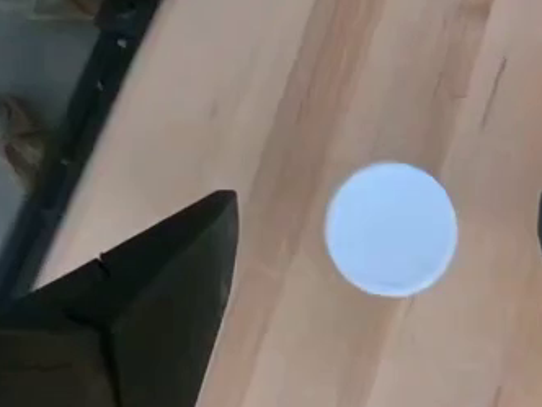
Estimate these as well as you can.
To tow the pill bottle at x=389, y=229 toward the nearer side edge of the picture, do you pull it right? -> yes
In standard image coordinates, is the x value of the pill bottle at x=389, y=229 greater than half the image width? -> yes
